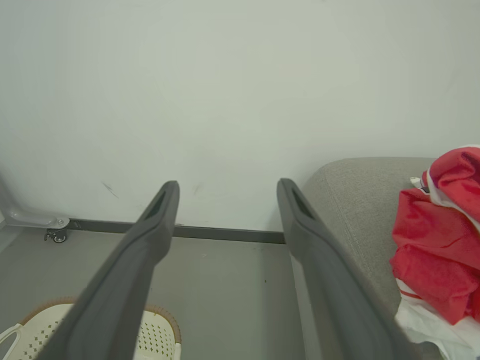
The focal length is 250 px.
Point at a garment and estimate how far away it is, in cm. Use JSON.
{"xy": [462, 263], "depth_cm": 19.5}
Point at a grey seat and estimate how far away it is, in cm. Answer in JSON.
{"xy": [351, 189], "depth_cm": 39.6}
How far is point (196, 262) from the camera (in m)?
0.713
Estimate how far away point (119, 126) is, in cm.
59.8
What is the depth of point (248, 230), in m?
0.735
